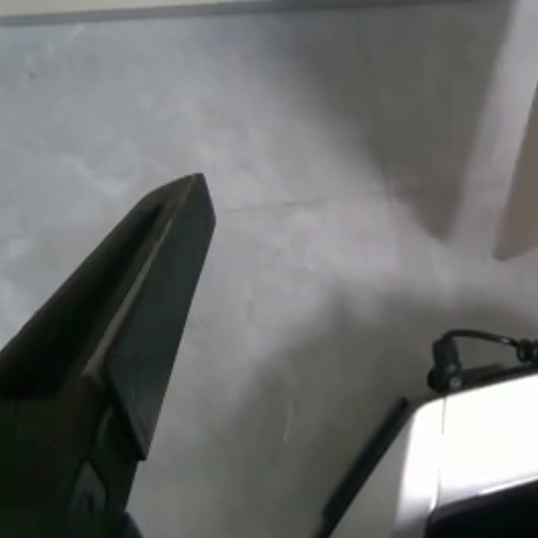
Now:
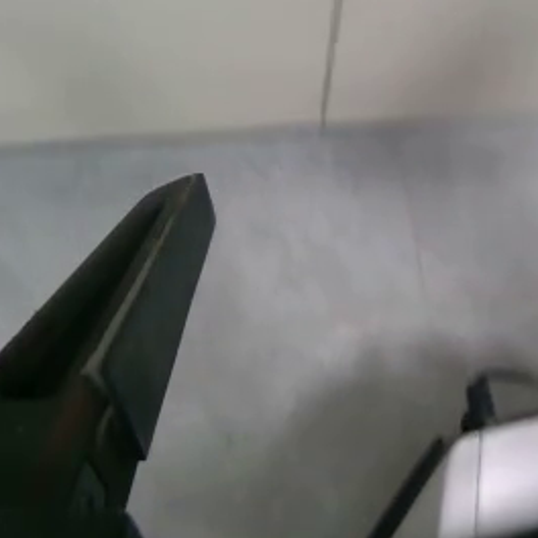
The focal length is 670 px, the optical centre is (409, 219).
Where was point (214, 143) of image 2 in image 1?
[158, 18]
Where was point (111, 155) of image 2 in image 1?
[50, 35]
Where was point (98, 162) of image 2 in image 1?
[37, 42]
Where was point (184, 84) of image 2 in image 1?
out of view
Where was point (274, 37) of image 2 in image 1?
out of view
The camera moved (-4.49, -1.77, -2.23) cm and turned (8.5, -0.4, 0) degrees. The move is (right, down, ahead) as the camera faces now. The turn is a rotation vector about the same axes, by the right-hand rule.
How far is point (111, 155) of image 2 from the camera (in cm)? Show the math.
Match in image 1: (50, 35)
Lens distortion: small
Corrected for the turn = (50, 35) rotated by (-8.5, 0.4, 0) degrees = (66, 139)
Disparity in x = 66 - 111 = -45 px
Pixels from centre = 66 - 409 = -343 px
Depth = (focal length * move right - pixels from centre * move ahead) / disparity = (670 * (-4.49) - (-343) * (-2.23)) / (-45) = (-3008.3 - 764.89) / (-45) = -3773.19 / (-45) = 83.8 cm
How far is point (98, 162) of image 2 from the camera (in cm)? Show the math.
Match in image 1: (37, 42)
Lens distortion: small
Corrected for the turn = (37, 42) rotated by (-8.5, 0.4, 0) degrees = (53, 146)
Disparity in x = 53 - 98 = -45 px
Pixels from centre = 53 - 409 = -356 px
Depth = (focal length * move right - pixels from centre * move ahead) / disparity = (670 * (-4.49) - (-356) * (-2.23)) / (-45) = (-3008.3 - 793.88) / (-45) = -3802.18 / (-45) = 84.5 cm
